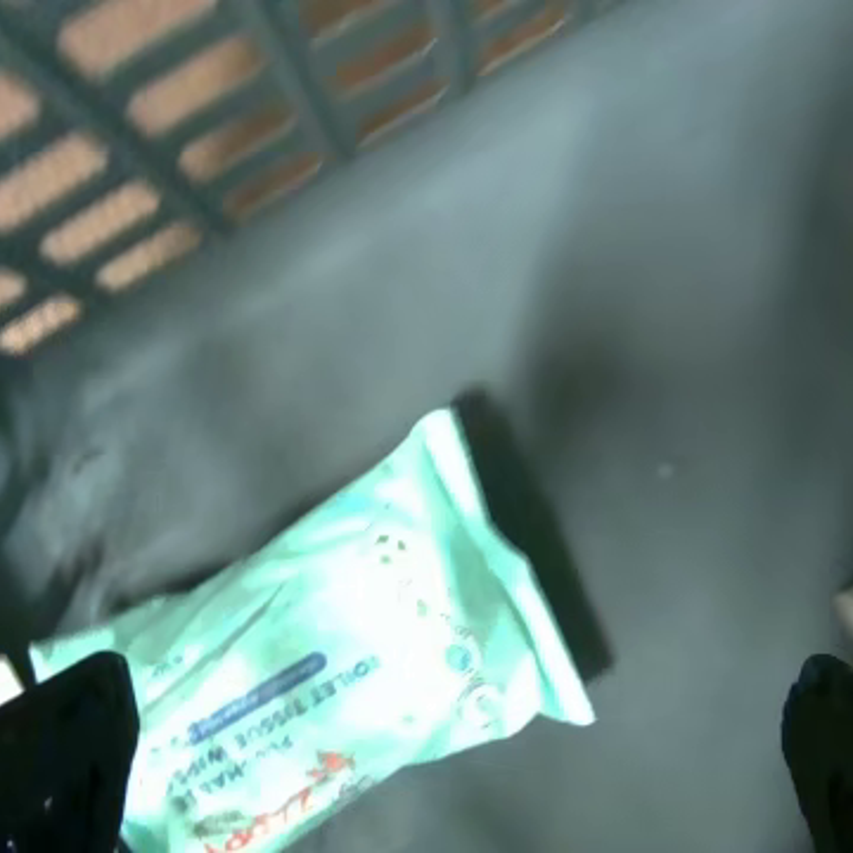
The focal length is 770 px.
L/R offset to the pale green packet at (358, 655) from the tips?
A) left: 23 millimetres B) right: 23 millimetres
A

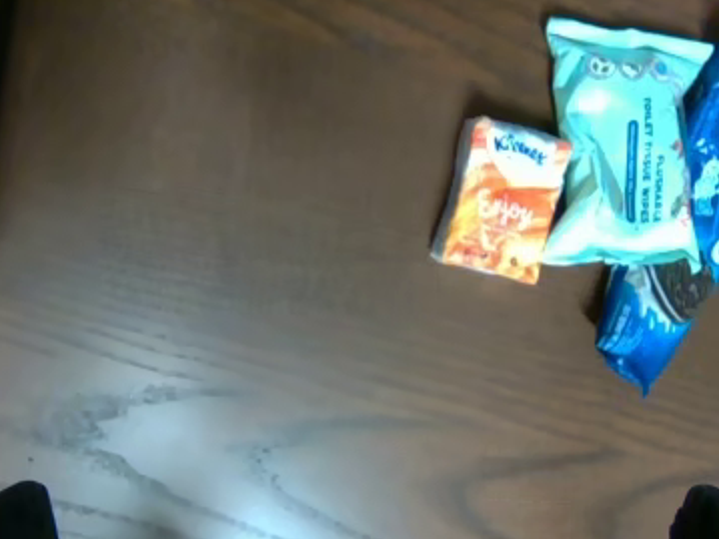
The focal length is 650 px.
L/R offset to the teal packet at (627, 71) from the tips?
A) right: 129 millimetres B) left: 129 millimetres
A

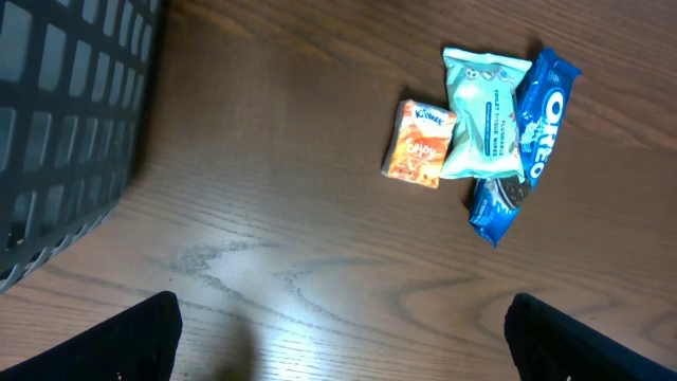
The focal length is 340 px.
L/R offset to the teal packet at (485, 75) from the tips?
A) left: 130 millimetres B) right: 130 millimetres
B

